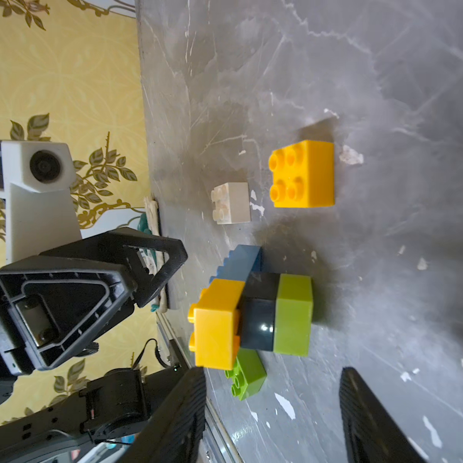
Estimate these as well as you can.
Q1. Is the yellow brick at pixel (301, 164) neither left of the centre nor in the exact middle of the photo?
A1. Yes

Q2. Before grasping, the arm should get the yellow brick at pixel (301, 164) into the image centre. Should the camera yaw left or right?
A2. Right

